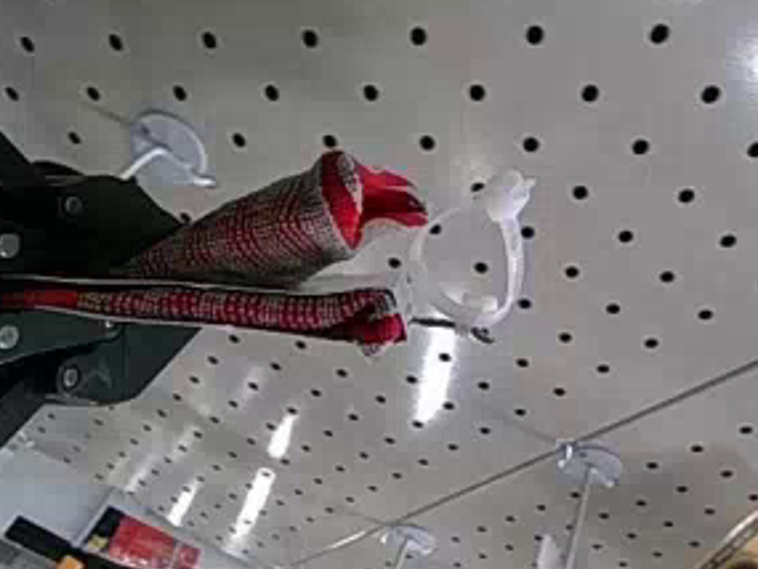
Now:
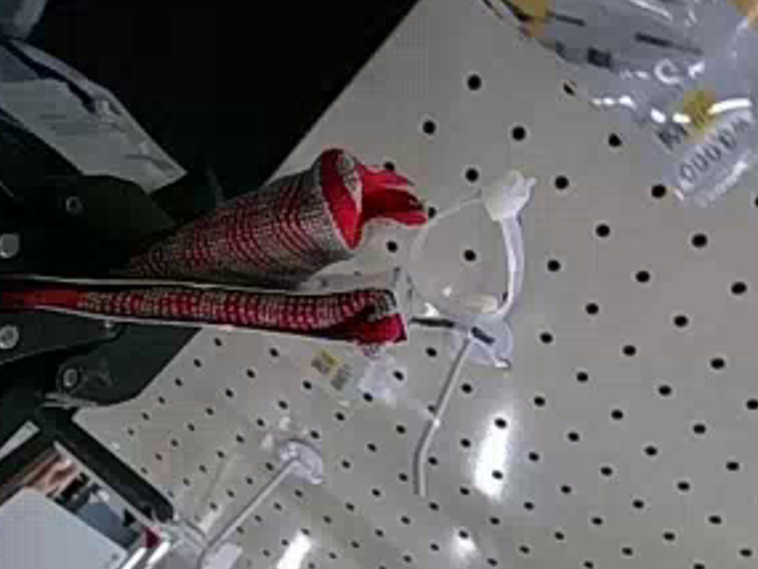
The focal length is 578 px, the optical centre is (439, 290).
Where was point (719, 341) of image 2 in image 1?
[420, 113]
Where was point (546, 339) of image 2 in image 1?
[243, 142]
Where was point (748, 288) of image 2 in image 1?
[429, 35]
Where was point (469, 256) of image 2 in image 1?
[120, 45]
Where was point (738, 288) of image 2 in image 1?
[421, 38]
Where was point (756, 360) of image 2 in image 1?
[466, 131]
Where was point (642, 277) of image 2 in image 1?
[315, 42]
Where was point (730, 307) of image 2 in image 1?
[417, 64]
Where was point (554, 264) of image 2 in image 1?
[212, 39]
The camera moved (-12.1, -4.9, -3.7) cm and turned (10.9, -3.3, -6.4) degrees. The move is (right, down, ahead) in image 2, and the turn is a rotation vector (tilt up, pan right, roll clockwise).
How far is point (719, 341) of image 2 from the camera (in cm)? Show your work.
In image 1: (420, 113)
Lens distortion: small
Without the rotation = (420, 113) rotated by (-10.9, 3.3, 6.4) degrees = (467, 229)
Parallax in x = 467 - 719 = -252 px
Pixels from centre = 467 - 439 = 28 px
Depth = (focal length * move right - pixels from centre * move ahead) / parallax = (578 * (-12.1) - 28 * (-3.7)) / (-252) = (-6993.8 - (-103.6)) / (-252) = -6890.2 / (-252) = 27.3 cm
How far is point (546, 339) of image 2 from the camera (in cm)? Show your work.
In image 1: (243, 142)
Lens distortion: small
Without the rotation = (243, 142) rotated by (-10.9, 3.3, 6.4) degrees = (296, 238)
Parallax in x = 296 - 546 = -250 px
Pixels from centre = 296 - 439 = -143 px
Depth = (focal length * move right - pixels from centre * move ahead) / parallax = (578 * (-12.1) - (-143) * (-3.7)) / (-250) = (-6993.8 - 529.1) / (-250) = -7522.9 / (-250) = 30.1 cm
